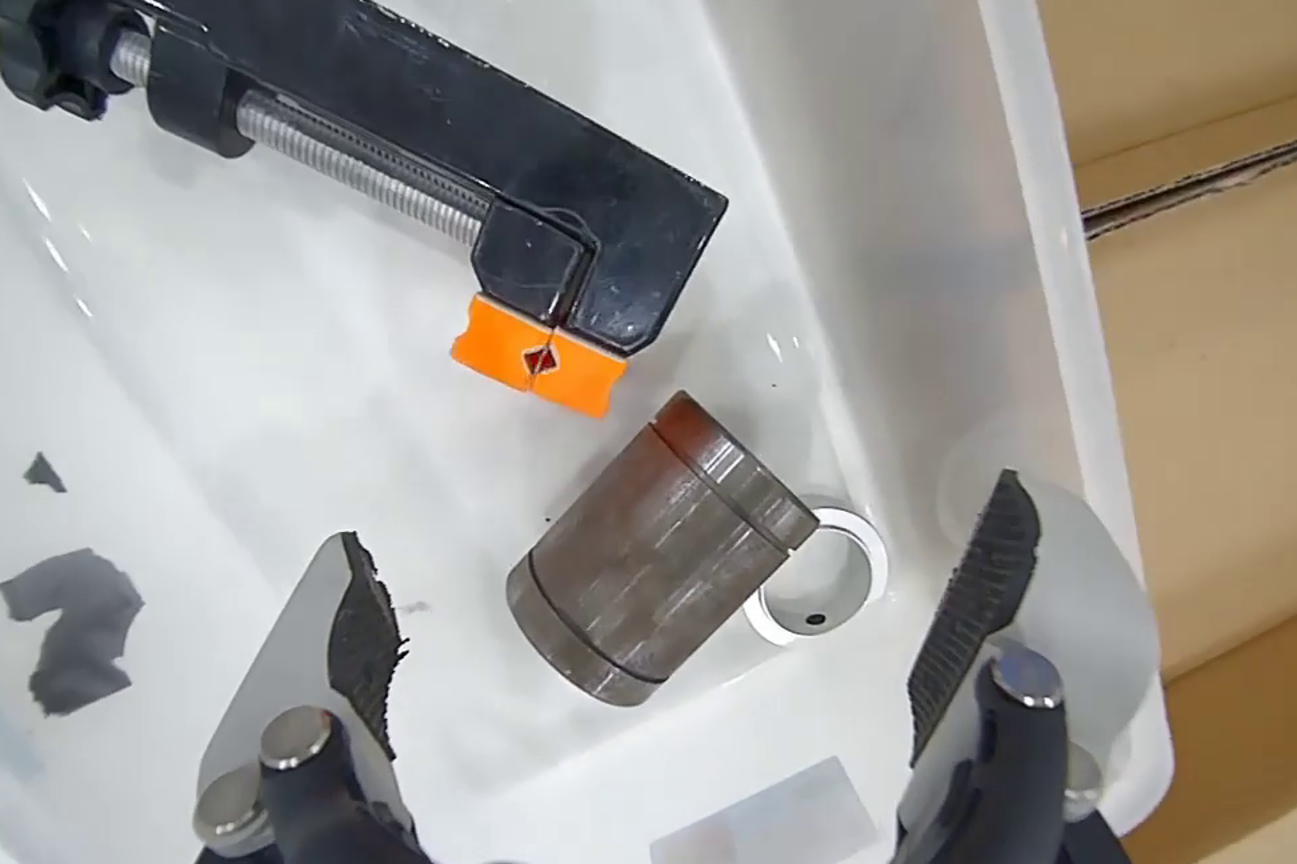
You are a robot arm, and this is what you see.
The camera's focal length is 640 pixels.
The grey metal cylinder has a width of 49 millimetres.
The grey metal cylinder has a depth from the camera of 153 millimetres.
The longest measurement of the grey metal cylinder is around 70 millimetres.
